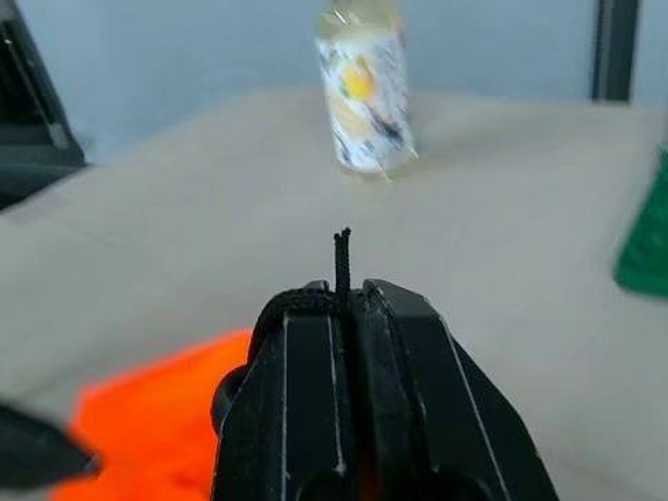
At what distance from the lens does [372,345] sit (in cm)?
7.2

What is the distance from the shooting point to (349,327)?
7.9 cm

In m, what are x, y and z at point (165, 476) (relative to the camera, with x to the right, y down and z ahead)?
(-0.072, 0.096, 0.224)

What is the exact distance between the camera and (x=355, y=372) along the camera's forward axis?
0.073 metres

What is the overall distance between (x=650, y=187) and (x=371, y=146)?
7.76 inches

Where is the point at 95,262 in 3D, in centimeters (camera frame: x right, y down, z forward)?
(-20.1, 1.1, 44.0)

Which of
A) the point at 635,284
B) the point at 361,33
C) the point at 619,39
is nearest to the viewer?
the point at 635,284

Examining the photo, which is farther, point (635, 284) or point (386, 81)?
point (386, 81)

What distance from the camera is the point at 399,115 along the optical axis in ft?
1.402

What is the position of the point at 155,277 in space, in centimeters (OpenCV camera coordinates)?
(-13.5, 2.1, 39.9)

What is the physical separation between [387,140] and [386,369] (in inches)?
15.03

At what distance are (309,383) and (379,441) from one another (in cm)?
1.0

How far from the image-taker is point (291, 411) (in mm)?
61

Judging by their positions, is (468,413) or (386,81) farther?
(386,81)

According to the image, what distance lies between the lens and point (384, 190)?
0.449 meters

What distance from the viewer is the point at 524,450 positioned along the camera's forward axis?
6.2cm

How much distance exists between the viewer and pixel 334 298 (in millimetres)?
80

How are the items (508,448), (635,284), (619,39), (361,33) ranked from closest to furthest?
(508,448) < (635,284) < (361,33) < (619,39)

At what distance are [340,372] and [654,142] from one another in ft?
1.455

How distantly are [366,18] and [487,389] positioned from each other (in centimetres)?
37.9

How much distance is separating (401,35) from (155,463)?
335mm

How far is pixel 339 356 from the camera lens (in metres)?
0.068

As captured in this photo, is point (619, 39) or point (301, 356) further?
point (619, 39)
